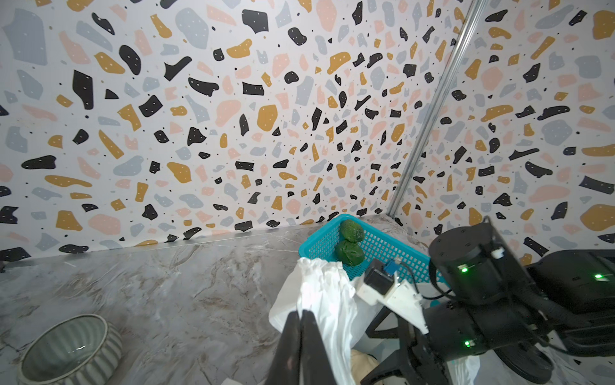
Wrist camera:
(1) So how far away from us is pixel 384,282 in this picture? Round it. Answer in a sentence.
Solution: Relative to the camera, pixel 384,282 sits at a depth of 27 cm.
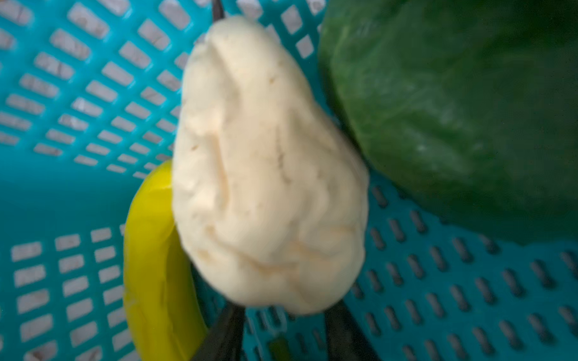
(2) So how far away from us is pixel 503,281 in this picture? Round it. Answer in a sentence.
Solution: Relative to the camera, pixel 503,281 sits at a depth of 8 cm.
